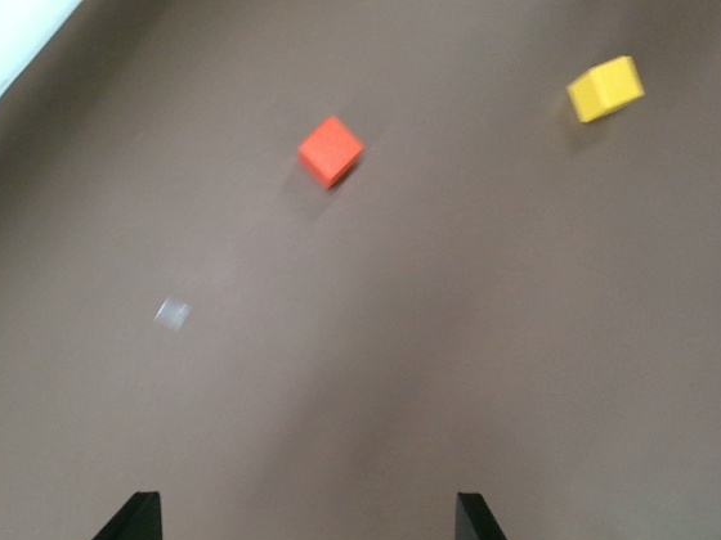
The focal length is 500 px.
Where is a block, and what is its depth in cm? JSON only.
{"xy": [609, 86], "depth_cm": 56.7}
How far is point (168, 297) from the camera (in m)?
0.555
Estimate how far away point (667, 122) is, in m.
0.630
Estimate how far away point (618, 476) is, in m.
0.629
